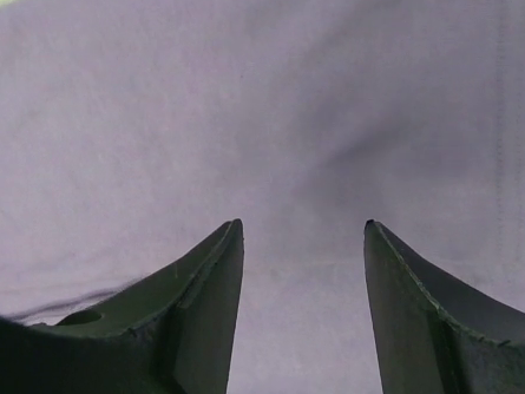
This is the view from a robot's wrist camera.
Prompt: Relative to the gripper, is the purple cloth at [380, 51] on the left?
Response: no

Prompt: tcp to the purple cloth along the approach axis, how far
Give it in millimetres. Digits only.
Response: 53

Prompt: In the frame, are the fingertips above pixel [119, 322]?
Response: yes

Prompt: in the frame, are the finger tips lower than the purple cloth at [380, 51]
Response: yes

